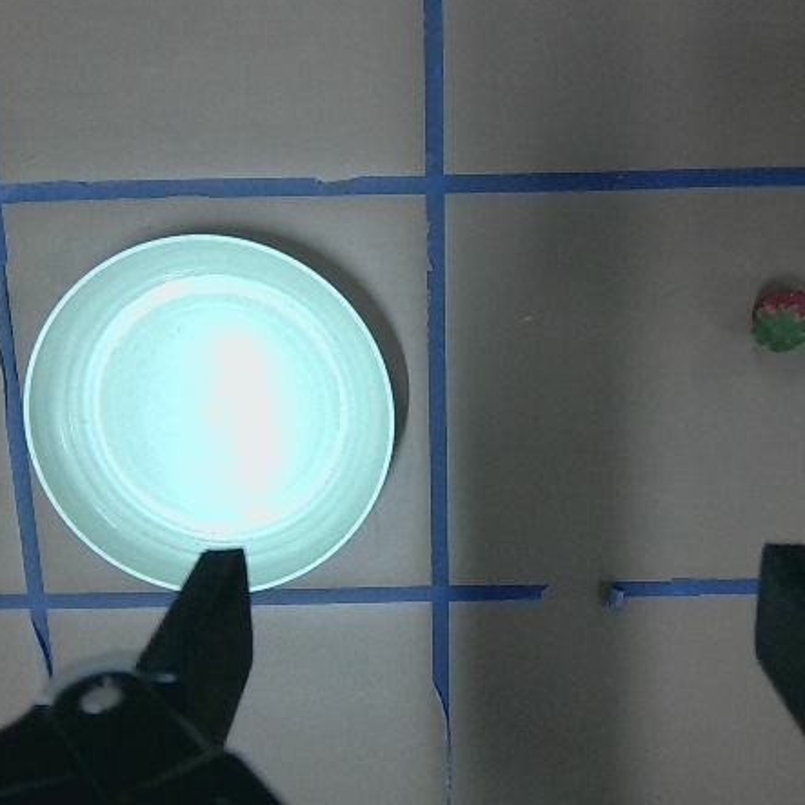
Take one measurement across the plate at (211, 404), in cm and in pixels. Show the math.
Actual size ≈ 19.7 cm
Opposite edges: (24, 407), (393, 415)
Size in pixels = √((393 − 24)² + (415 − 407)²) = 369 px
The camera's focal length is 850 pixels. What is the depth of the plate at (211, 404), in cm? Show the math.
Depth = focal length × actual size ÷ size in pixels = 850 × 19.7 ÷ 369 = 45.4 cm
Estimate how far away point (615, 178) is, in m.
0.45
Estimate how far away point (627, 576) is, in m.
0.50
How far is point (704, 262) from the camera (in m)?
0.46
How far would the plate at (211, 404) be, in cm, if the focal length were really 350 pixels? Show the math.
Depth = focal length × actual size ÷ size in pixels = 350 × 19.7 ÷ 369 = 18.7 cm
